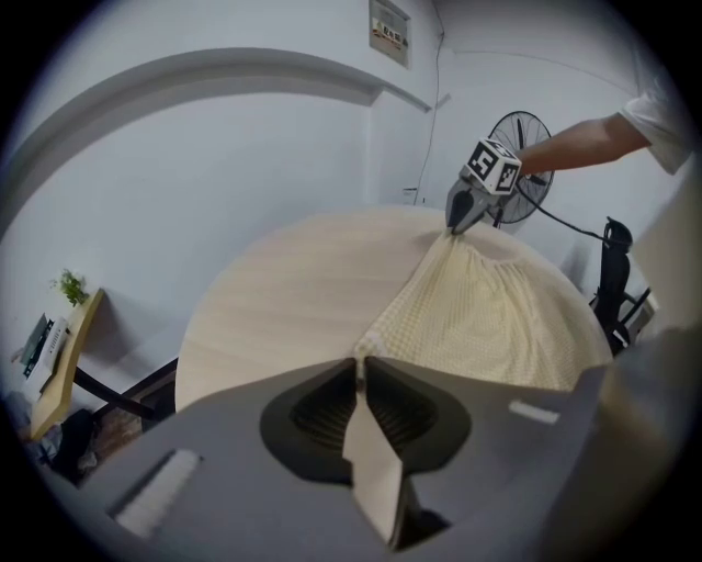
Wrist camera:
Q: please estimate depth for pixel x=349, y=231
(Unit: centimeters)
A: 47.0 centimetres
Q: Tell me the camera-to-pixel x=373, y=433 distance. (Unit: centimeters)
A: 13.2 centimetres
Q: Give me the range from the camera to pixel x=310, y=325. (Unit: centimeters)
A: 23.3 centimetres
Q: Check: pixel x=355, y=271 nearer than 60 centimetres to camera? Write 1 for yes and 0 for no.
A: 1
